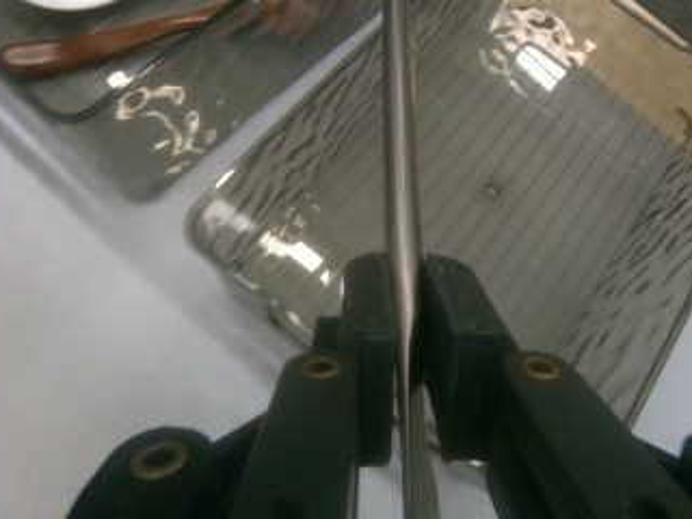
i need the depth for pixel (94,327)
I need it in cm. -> 21.4
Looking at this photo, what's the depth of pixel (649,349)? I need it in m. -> 0.165
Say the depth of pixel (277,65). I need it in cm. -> 22.8
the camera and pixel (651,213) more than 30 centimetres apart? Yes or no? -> No.
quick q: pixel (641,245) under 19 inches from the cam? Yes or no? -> Yes.
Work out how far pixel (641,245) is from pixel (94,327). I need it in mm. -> 263
